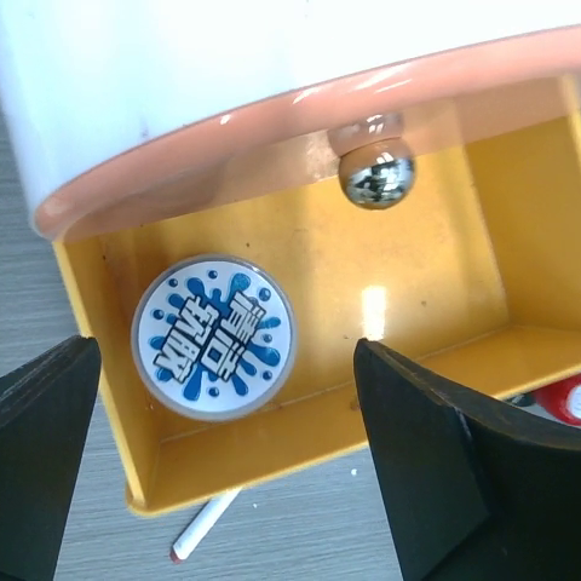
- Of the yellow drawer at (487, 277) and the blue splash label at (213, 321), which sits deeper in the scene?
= yellow drawer
